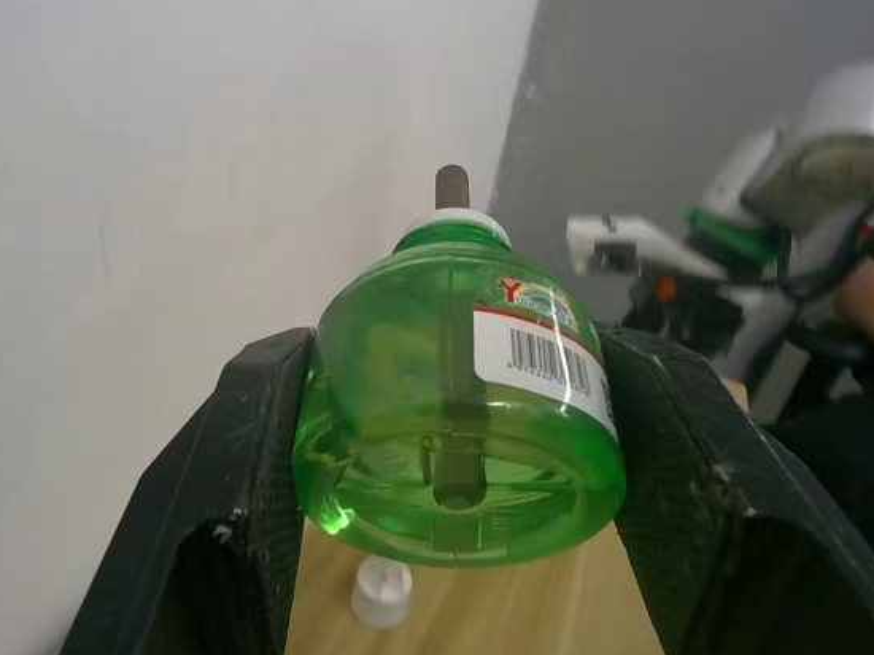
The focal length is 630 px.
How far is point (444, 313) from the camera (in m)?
0.076
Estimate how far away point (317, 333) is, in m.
0.091
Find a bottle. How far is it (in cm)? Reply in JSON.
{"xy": [458, 415], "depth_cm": 6.8}
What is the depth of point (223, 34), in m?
0.251
